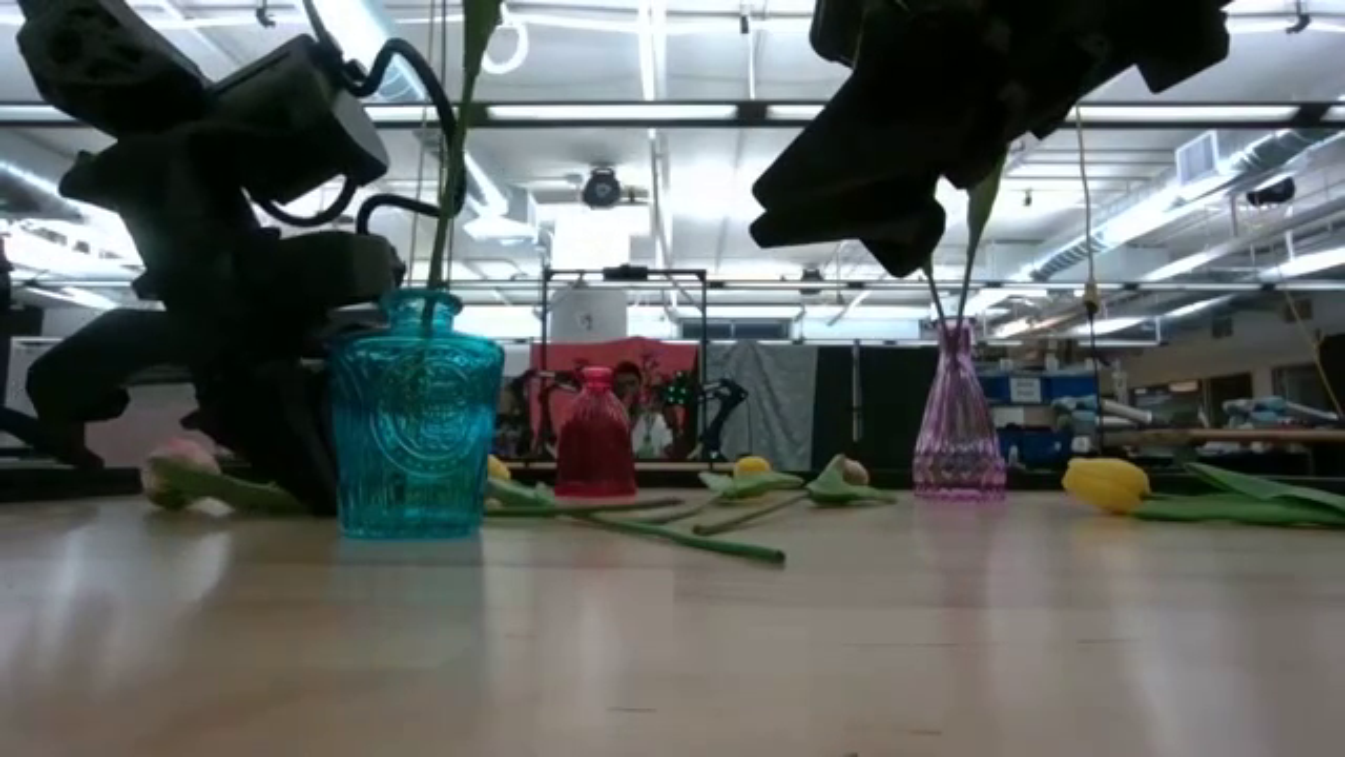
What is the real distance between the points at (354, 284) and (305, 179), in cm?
7.2
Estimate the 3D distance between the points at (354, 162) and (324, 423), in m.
0.137
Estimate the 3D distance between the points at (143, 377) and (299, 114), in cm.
14.0
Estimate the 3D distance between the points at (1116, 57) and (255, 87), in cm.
38.7
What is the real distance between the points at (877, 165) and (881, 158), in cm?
0.4
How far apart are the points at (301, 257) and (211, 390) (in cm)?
7.5
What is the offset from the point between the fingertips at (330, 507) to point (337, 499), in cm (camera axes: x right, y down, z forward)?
0.3, -0.4, 0.0
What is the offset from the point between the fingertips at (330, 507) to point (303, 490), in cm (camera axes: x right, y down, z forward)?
-1.0, -1.0, -0.7
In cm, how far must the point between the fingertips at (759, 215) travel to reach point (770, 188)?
1.9
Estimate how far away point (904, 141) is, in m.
0.245
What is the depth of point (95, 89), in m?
0.341
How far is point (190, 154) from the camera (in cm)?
34.3
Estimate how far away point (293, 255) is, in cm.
32.3
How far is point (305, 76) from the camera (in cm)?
32.7
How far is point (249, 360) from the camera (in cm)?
31.9
